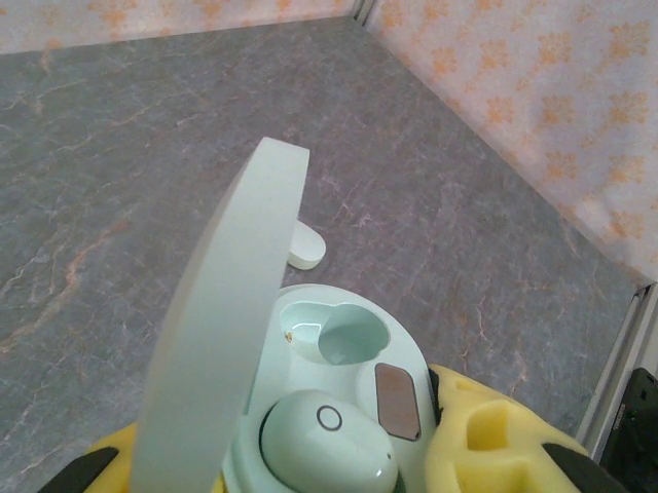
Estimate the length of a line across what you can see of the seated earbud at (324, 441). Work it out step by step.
True span ≈ 2.2 cm
Endpoints: (260, 441), (390, 441)
Apparent span = 390 − 260 = 130 px
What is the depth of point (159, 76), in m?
0.501
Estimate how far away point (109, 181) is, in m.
0.396
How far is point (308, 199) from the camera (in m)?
0.479
